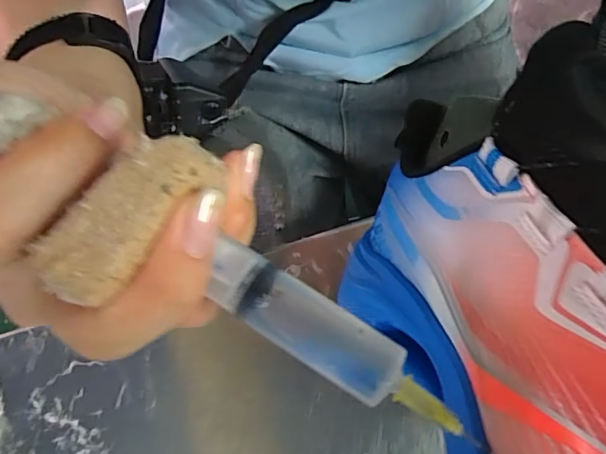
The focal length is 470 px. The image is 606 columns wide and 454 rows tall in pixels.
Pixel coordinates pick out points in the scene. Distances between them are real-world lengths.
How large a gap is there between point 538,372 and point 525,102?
8.7 centimetres

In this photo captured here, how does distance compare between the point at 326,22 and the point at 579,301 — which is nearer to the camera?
the point at 579,301

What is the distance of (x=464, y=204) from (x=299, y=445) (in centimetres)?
17.7

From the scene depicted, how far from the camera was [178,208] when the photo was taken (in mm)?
108

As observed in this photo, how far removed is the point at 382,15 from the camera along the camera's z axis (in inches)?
14.31

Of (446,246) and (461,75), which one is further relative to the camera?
(461,75)

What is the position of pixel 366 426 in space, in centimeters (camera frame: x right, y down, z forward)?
(3.7, 11.1, 26.1)

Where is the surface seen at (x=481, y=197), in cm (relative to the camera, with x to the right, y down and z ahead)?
(5.8, -1.0, 14.8)

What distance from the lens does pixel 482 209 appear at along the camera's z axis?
0.15 meters

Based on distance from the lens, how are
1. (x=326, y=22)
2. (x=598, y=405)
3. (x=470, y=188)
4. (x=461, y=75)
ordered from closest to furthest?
(x=598, y=405), (x=470, y=188), (x=326, y=22), (x=461, y=75)

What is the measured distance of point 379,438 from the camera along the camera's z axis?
25.8 centimetres

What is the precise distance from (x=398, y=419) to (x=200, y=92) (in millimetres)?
214

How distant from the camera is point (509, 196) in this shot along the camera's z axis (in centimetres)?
13.8

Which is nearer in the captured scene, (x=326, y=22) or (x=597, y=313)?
(x=597, y=313)

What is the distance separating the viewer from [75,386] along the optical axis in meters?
0.29

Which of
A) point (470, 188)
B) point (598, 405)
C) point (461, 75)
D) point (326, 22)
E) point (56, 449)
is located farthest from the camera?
point (461, 75)

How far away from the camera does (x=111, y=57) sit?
0.837 feet

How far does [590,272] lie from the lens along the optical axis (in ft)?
0.35

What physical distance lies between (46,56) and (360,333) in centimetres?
21.9

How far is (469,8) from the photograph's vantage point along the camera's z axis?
397 mm

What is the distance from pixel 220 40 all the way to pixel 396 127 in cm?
16.9

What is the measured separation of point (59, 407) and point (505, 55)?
465mm

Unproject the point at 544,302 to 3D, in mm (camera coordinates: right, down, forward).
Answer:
(59, 18, 110)
